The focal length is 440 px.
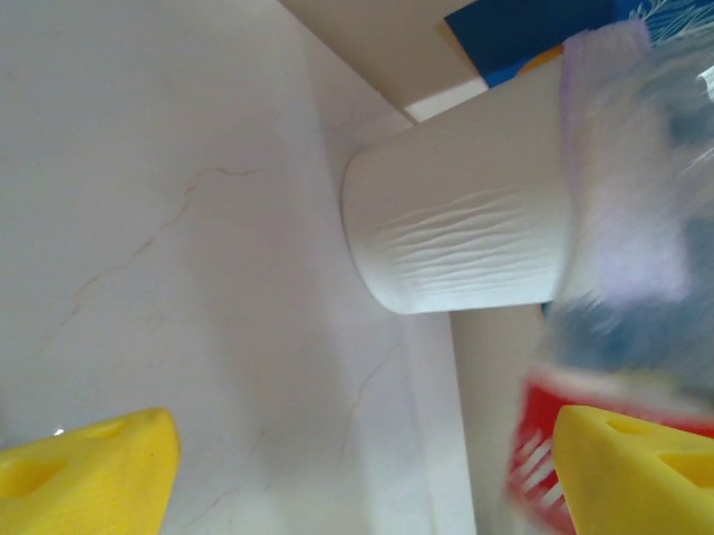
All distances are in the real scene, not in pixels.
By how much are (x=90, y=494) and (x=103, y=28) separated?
0.322 meters

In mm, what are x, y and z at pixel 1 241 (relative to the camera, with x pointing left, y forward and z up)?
(180, 219, 13)

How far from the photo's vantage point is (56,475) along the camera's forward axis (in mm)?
69

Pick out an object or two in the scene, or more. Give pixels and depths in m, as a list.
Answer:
- held bottle [625, 279]: 0.369 m

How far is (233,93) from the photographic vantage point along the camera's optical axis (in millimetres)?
382

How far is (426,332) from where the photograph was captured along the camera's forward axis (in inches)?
24.12

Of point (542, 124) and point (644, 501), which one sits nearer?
point (644, 501)

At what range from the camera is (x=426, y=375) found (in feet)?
1.927

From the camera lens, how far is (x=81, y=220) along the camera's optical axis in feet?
0.833

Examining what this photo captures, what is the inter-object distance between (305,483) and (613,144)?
36.6 centimetres

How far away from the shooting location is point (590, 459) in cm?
8.0

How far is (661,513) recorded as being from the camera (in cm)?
6.2

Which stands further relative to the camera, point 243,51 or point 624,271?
point 243,51

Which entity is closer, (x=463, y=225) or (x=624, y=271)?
(x=624, y=271)

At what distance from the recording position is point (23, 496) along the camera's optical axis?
65 millimetres

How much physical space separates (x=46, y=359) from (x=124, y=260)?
0.233ft

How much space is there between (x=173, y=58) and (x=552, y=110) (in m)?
0.308

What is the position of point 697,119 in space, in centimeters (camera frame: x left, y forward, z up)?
(-24.3, 31.1, 10.5)
